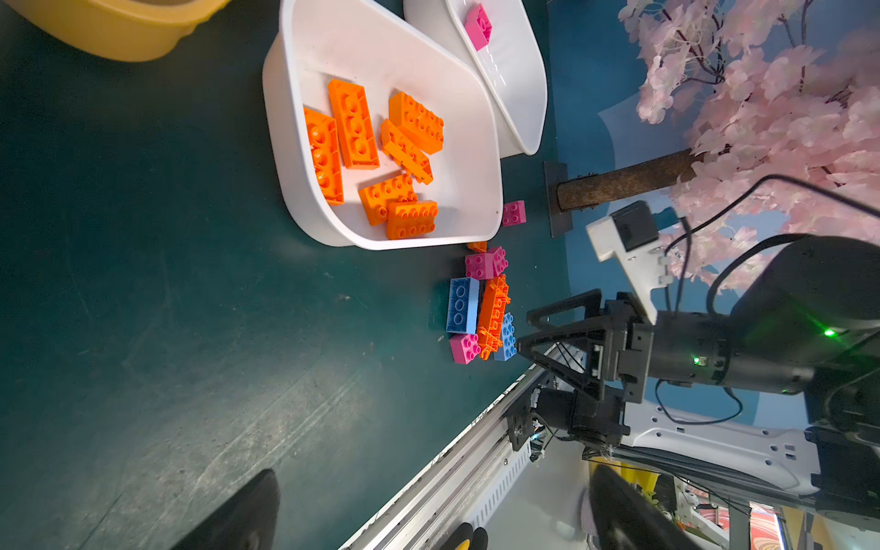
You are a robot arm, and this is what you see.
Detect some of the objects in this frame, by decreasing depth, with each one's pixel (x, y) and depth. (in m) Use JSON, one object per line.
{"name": "pink toy brick", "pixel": [514, 213], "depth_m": 0.480}
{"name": "white plastic bin", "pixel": [511, 66], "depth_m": 0.460}
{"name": "blue toy brick", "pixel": [508, 349], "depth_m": 0.456}
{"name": "pink toy brick", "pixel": [500, 263], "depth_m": 0.448}
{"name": "orange toy brick", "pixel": [496, 299], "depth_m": 0.434}
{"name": "pink toy brick", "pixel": [480, 266], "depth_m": 0.398}
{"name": "pink toy brick", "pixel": [477, 26], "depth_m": 0.393}
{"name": "pink toy brick", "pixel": [464, 348], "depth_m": 0.384}
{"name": "blue toy brick", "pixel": [462, 311], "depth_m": 0.375}
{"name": "orange toy brick", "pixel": [422, 127], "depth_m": 0.315}
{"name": "orange toy brick", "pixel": [408, 219], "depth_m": 0.302}
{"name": "orange toy brick", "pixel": [403, 151], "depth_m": 0.291}
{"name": "orange toy brick", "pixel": [376, 199], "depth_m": 0.283}
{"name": "orange toy brick", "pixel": [359, 149], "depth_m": 0.273}
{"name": "white plastic bin", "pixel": [361, 42], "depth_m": 0.250}
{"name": "orange toy brick", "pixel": [321, 128], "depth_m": 0.241}
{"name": "yellow plastic bowl", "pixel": [120, 30], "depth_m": 0.140}

